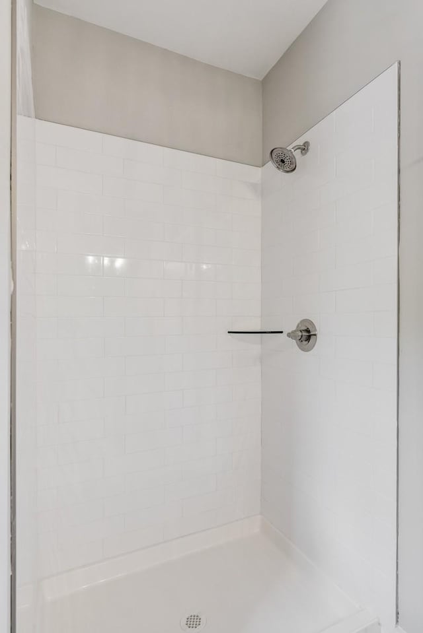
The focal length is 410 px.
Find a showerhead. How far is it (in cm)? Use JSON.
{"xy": [287, 157], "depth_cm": 201.5}
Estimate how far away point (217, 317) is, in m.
2.281
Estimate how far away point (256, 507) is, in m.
2.384
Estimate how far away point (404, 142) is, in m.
1.552
